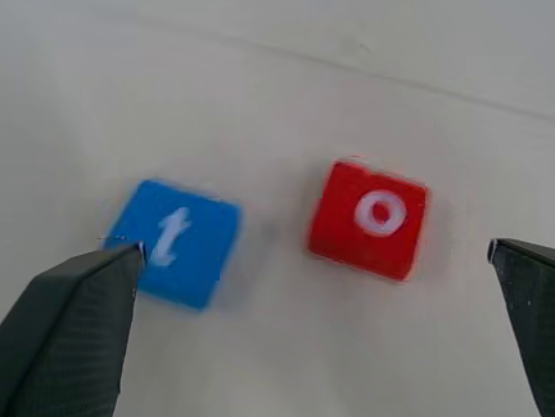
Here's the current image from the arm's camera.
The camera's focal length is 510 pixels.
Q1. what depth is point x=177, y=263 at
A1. Roughly 0.156 m

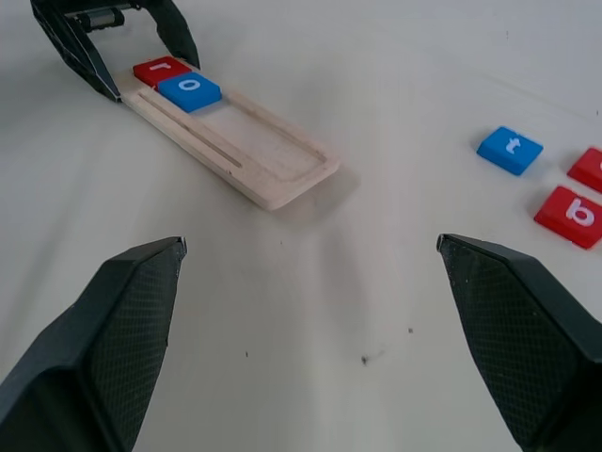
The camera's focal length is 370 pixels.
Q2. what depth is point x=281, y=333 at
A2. Roughly 0.166 m

